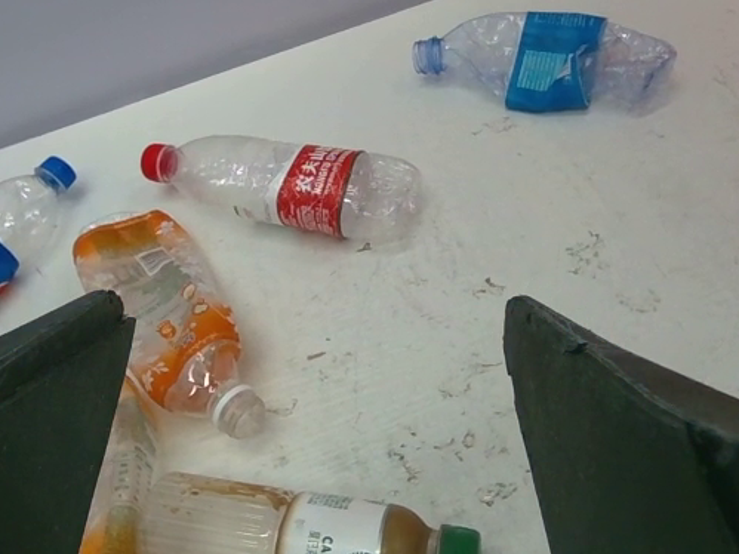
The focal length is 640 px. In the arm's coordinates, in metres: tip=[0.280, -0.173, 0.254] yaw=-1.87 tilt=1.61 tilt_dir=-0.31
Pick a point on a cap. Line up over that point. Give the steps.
Cap: pixel (456, 536)
Spot straight below the gripper: (403, 546)
Gap right in the picture: about 0.024 m
Gap up in the picture: about 0.005 m
Picture right, in the arm's axes = (cos(yaw), sin(yaw)) = (cos(-1.87), sin(-1.87)) = (-0.295, -0.956)
Picture up, in the arm's axes = (-sin(yaw), cos(yaw)) = (0.956, -0.295)
Move = gap right * picture right + gap up * picture up = 0.024 * (-0.295, -0.956) + 0.005 * (0.956, -0.295) = (-0.002, -0.024) m
New position = tip + move = (0.280, -0.173) + (-0.002, -0.024) = (0.278, -0.197) m
Distance to move = sqrt((-0.002)^2 + (-0.024)^2) = 0.024 m
Lined up before moving (within 0.02 m)? 0.024 >= 0.02, so no
